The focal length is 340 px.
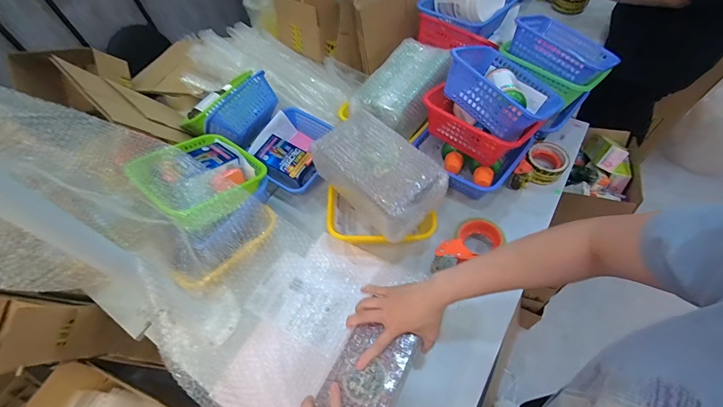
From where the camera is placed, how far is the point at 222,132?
0.759 metres

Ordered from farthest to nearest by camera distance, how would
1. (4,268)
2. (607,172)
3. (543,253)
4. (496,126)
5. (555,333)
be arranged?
(555,333) → (607,172) → (496,126) → (4,268) → (543,253)

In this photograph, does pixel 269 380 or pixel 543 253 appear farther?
pixel 269 380

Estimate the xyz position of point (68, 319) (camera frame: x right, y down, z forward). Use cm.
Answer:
(-57.0, 22.6, 65.4)

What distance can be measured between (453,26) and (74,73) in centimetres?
89.6

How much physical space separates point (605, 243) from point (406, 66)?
1.924 feet

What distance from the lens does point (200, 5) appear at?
62.24 inches

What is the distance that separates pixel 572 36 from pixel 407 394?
913mm

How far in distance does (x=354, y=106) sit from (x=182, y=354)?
59.1 cm

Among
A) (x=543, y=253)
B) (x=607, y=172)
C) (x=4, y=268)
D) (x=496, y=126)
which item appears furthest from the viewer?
(x=607, y=172)

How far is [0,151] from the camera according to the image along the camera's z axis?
0.559 m

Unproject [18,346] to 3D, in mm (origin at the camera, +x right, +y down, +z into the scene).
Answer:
(-593, 248, 581)

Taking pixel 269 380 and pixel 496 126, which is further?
pixel 496 126

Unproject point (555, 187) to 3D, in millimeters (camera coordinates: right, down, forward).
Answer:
(448, -36, 779)

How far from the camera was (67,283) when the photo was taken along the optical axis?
484 mm

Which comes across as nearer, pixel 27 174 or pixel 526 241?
pixel 526 241

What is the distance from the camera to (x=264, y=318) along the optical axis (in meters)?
0.594

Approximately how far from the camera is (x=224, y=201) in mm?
585

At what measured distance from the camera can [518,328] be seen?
1.334 m

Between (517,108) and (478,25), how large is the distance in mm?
301

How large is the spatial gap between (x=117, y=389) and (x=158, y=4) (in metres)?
1.509

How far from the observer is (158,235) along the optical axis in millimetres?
519

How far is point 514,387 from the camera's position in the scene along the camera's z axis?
47.52 inches
